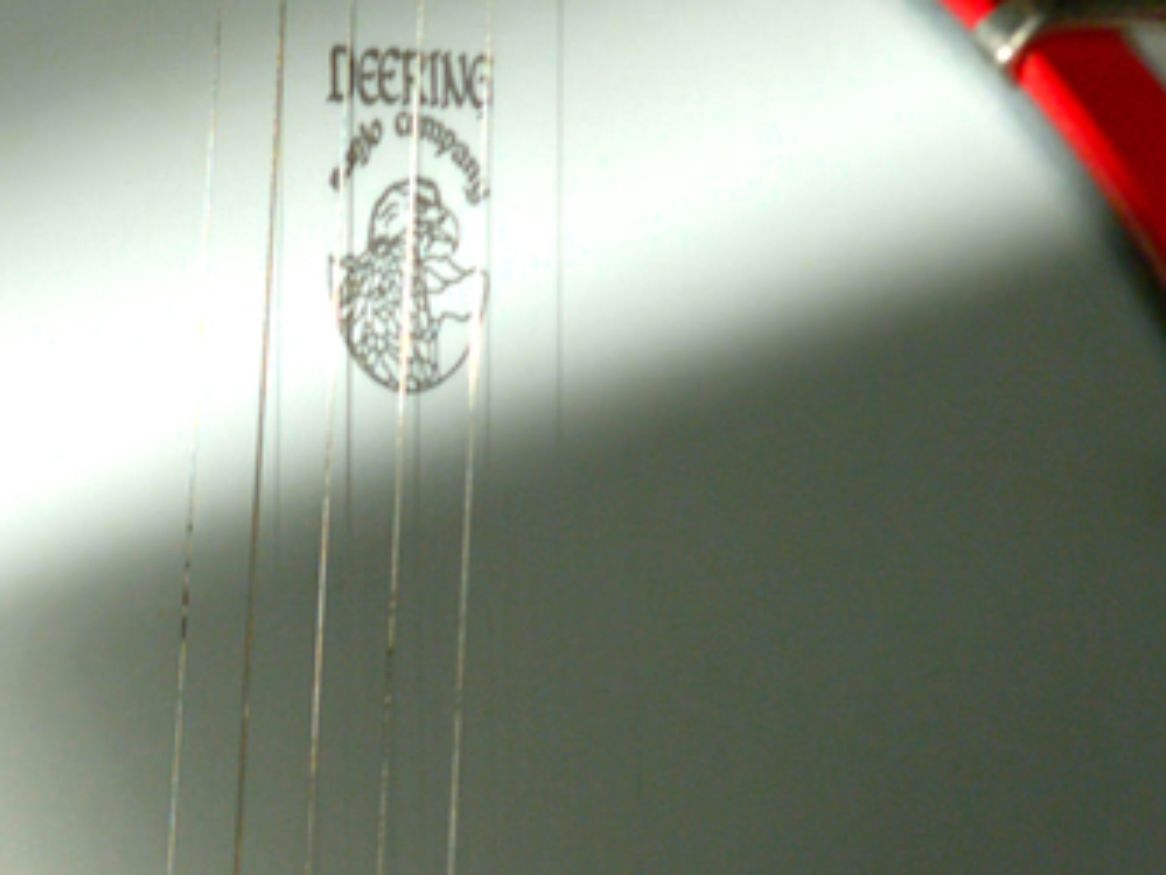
Estimate how far the logo graphic on head near 411,299 lies from the deering logo near 411,215 in the physical scene. (Unit: centimetres) Roughly is fine. Reply in plain English.
1 centimeter or so.

The spot at pixel 474,771 to the spot at pixel 22,579, how far? (Unit: centimetres) Roughly is fine. Reply in plain English.
They're about 9 centimeters apart.

distance camera the logo graphic on head near 411,299
(Unit: centimetres) Roughly is fine. Reply in plain English.
50 centimeters, roughly.

Does the gap between the lens and the deering logo near 411,215 exceed 60 centimeters?
No

In this picture, how far from the camera is the spot at pixel 22,579? (Unit: centimetres) Roughly is fine. Reply in plain English.
Its depth is about 54 centimeters.

Can you estimate how far the spot at pixel 978,61 is from the spot at pixel 309,89? (Unit: centimetres) Roughly is fine. Reply in plain English.
Close to 12 centimeters.

